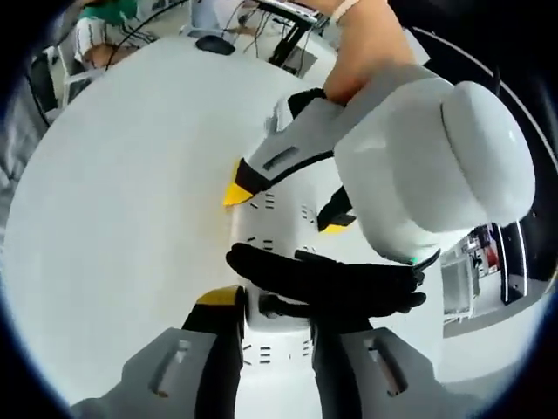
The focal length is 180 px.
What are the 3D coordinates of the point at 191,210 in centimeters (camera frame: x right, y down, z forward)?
(-8.7, 0.3, 17.1)

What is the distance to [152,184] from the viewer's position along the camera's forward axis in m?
0.156

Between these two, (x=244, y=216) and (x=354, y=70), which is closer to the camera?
(x=354, y=70)

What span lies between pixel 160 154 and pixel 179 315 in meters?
0.169

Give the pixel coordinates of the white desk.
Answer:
(114, 219)

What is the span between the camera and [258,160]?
0.390 feet

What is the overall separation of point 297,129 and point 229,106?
0.222 meters

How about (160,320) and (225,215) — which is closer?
(160,320)

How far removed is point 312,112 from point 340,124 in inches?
0.59

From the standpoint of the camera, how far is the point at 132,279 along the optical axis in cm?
11.5

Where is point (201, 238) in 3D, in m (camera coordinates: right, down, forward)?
(-0.074, 0.030, 0.167)

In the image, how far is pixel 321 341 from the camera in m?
0.060

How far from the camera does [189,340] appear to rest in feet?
0.168

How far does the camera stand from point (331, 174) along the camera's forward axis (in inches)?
12.62

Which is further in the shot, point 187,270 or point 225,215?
point 225,215

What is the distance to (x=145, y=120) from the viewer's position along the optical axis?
6.69 inches

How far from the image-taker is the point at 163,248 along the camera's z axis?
14.3cm

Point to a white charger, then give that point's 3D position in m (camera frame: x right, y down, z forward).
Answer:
(277, 323), at (0.000, 0.071, 0.096)

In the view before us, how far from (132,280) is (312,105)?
0.189 meters

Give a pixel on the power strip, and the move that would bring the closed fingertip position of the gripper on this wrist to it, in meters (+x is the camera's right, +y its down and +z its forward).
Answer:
(279, 231), offset (-0.010, -0.034, 0.036)
